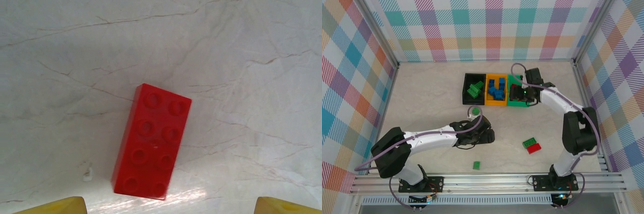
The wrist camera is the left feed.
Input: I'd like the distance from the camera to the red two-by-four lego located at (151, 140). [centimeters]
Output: 12 cm
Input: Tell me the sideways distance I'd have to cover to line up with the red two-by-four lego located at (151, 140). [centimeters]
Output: 1 cm left
